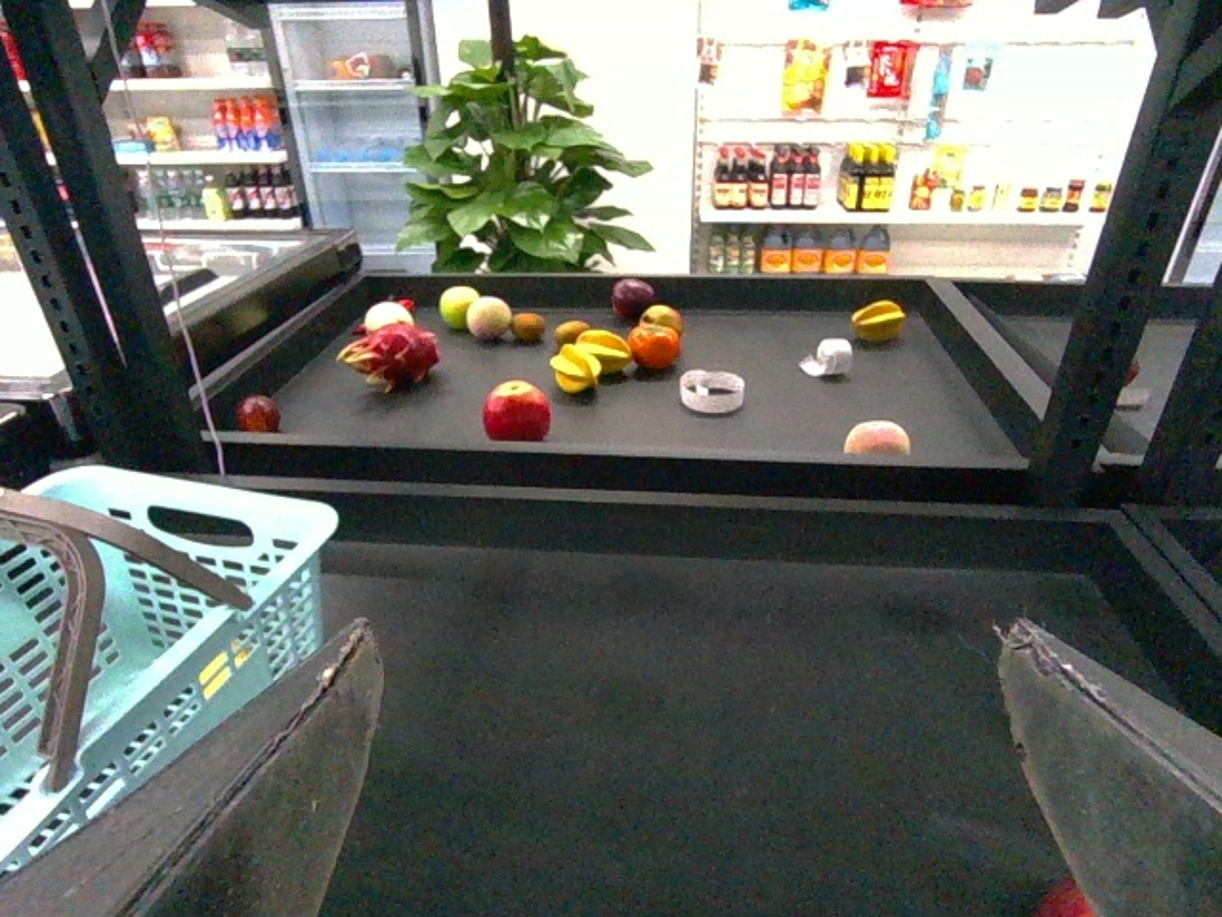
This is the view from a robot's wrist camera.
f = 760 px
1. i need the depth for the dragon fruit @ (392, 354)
1204 millimeters
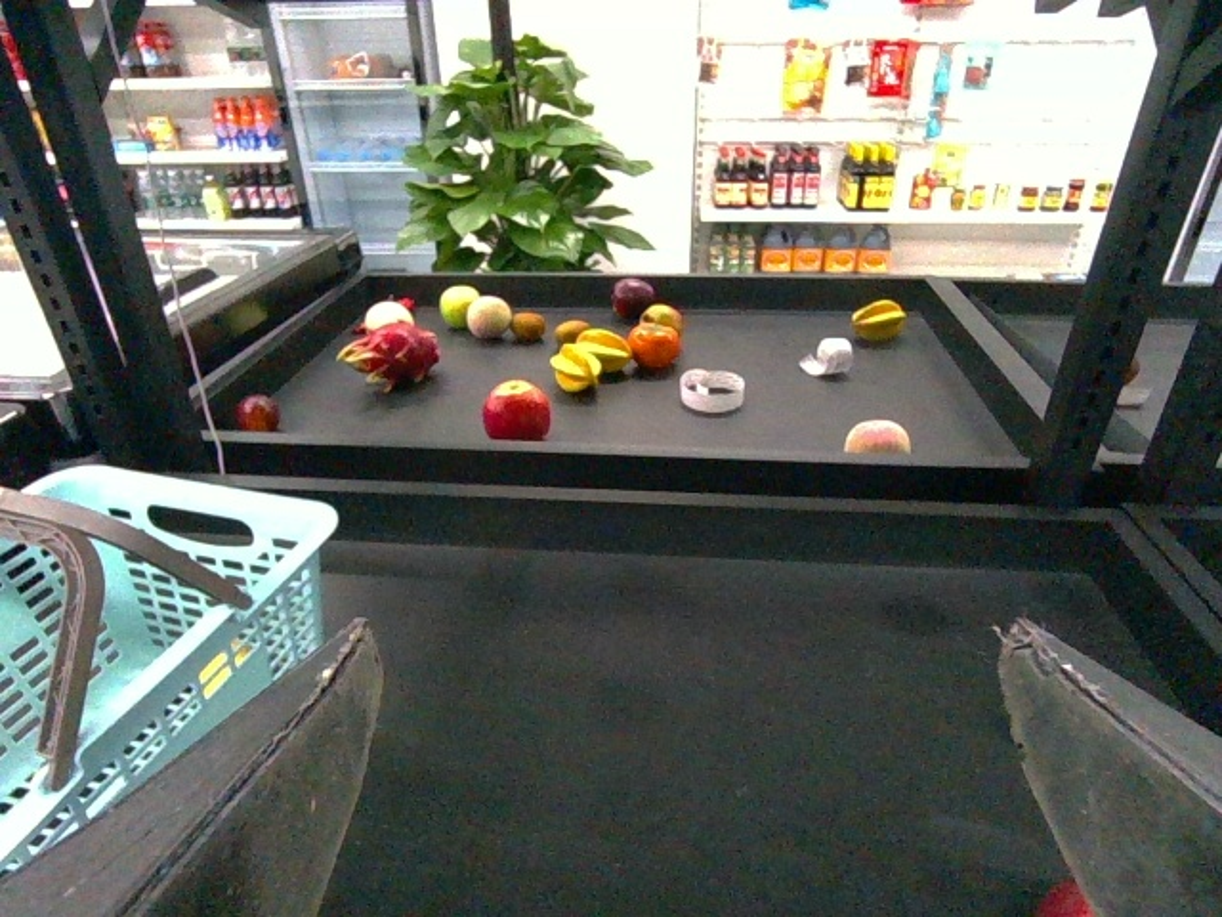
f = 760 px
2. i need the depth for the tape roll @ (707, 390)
1160 millimeters
